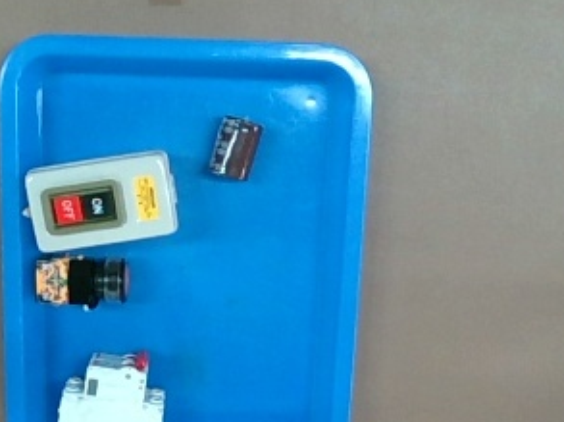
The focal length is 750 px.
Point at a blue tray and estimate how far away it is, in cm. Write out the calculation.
Location: (241, 309)
Endpoints: (2, 255), (359, 265)
Size in pixels = sqrt((359 - 2)**2 + (265 - 255)**2) = 357 px
True size ~ 26.3 cm
Distance from the camera = focal length * true size / size in pixels = 750 * 26.3 / 357 = 55.3 cm
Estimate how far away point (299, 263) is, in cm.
58.0
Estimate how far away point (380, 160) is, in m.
0.565
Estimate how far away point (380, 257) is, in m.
0.582
